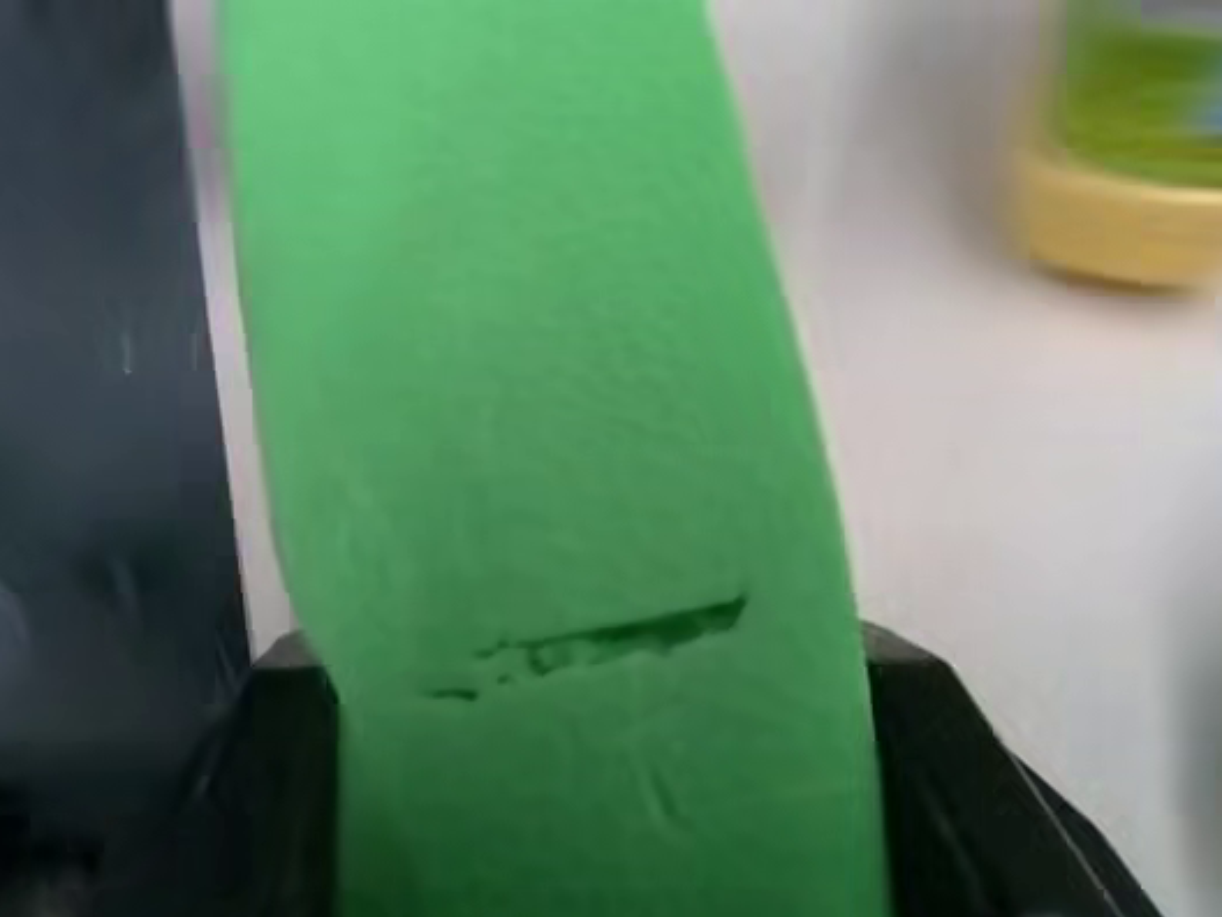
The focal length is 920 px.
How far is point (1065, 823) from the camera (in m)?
0.06
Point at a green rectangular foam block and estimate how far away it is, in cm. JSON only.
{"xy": [549, 580], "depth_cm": 6.7}
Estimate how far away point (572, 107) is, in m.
0.07
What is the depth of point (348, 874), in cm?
6.7
